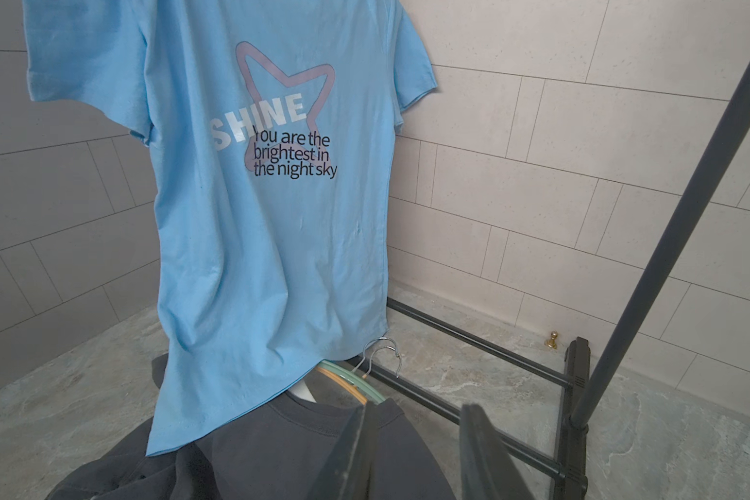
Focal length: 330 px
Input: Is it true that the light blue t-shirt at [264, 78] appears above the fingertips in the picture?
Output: Yes
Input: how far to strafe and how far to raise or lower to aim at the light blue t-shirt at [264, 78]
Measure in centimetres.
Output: Left: 19.0cm, up: 6.7cm
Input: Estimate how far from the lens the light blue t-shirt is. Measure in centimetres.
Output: Approx. 40.0cm
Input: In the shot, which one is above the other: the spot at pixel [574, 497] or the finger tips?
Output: The finger tips
